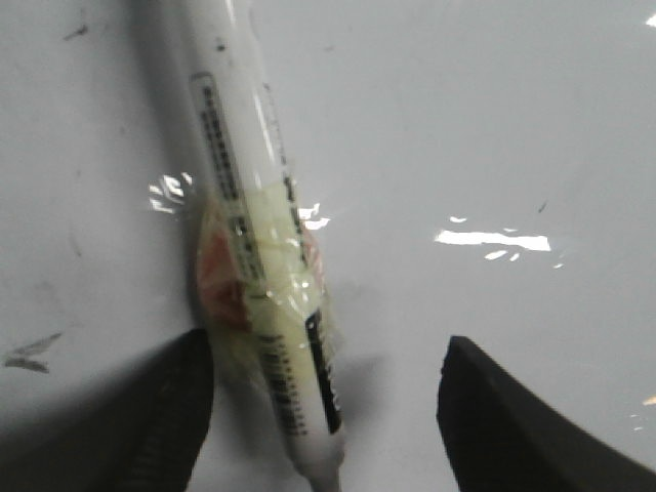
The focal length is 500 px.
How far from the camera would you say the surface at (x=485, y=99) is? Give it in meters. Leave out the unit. 0.132
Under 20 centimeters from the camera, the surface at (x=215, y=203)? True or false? True
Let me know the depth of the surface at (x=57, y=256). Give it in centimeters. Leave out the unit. 10.1
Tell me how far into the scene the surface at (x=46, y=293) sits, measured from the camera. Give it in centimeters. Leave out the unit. 10.1
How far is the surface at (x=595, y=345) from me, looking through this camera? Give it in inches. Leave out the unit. 6.2
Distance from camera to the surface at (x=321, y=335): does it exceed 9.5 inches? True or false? False
